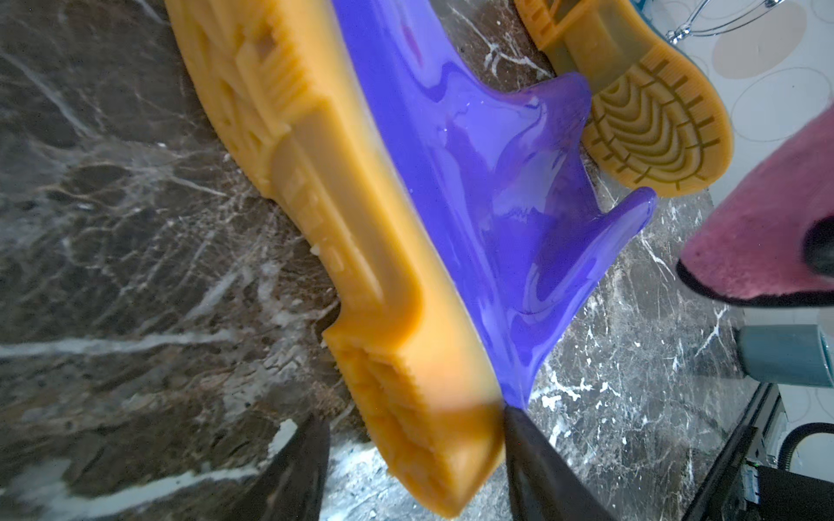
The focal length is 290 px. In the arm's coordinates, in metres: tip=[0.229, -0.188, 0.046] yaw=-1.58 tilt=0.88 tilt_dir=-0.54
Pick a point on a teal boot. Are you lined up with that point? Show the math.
Teal boot: pixel (653, 121)
Spot straight below the gripper: (413, 425)
Gap right in the image: about 0.221 m
Gap up in the image: about 0.189 m
Image right, in the arm's axes = (cos(yaw), sin(yaw)) = (cos(-1.58), sin(-1.58)) = (-0.009, -1.000)
Image up, in the arm's axes = (-sin(yaw), cos(yaw)) = (1.000, -0.009)
Move = gap right * image right + gap up * image up = 0.221 * (-0.009, -1.000) + 0.189 * (1.000, -0.009) = (0.187, -0.223) m
Target = tip + move = (0.229, -0.188) + (0.187, -0.223) = (0.416, -0.411) m
Length of the move = sqrt(0.187^2 + (-0.223)^2) = 0.291 m
Lined up (within 0.02 m)? 0.291 >= 0.02, so no
